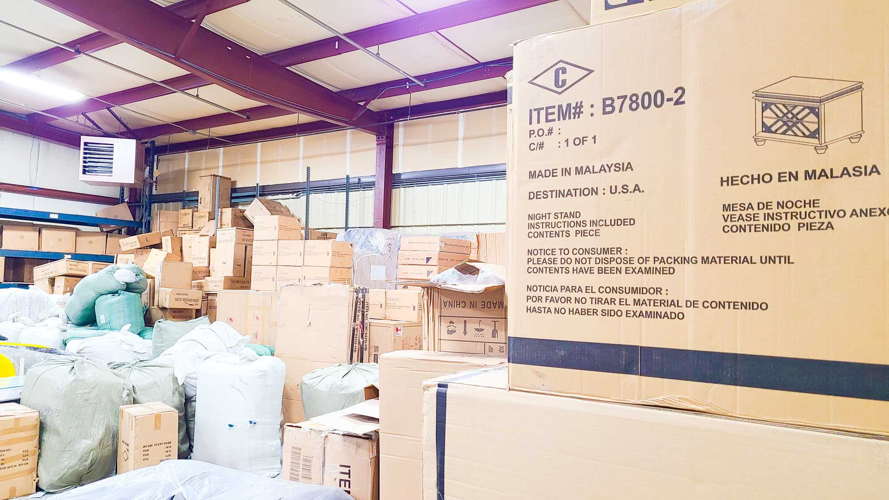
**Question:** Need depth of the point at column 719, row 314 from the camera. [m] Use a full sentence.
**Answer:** The point at column 719, row 314 sits 1.53m from the camera.

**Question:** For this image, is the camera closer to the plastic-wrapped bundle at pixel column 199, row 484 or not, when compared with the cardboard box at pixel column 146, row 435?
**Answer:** yes

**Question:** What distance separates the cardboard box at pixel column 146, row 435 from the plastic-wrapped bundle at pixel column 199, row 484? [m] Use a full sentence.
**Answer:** The Euclidean distance from the cardboard box at pixel column 146, row 435 to the plastic-wrapped bundle at pixel column 199, row 484 measures 0.83m.

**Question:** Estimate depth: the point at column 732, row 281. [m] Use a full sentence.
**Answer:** The point at column 732, row 281 appears at a camera distance of 1.53m.

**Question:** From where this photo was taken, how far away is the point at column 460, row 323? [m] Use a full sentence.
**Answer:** From the viewpoint of this photo, the point at column 460, row 323 is 2.17m away.

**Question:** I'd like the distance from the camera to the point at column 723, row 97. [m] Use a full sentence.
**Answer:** In this image, the depth of the point at column 723, row 97 is roughly 1.54m.

